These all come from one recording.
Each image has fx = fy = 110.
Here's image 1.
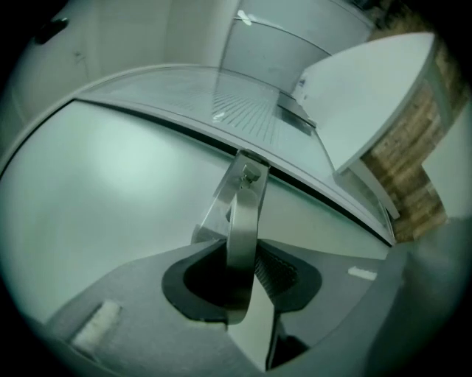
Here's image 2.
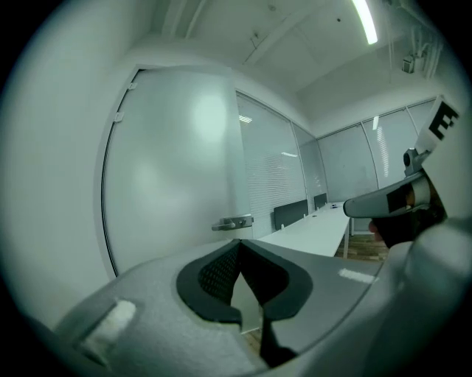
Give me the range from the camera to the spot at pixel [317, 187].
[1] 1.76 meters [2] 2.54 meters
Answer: [1]
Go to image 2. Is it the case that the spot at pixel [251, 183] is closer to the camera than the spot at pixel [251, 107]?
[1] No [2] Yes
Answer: [2]
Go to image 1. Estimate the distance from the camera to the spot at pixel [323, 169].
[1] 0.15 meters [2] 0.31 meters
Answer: [2]
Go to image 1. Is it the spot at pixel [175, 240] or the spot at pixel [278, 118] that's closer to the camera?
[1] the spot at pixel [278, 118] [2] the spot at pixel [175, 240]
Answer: [2]
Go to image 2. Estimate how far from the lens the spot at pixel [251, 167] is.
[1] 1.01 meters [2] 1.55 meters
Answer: [1]
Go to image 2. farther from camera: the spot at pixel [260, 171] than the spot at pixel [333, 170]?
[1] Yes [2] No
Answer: [2]
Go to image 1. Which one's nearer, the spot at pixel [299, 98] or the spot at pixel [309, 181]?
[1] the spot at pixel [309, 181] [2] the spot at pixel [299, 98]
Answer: [1]
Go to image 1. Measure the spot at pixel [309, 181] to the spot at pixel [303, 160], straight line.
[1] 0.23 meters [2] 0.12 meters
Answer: [2]
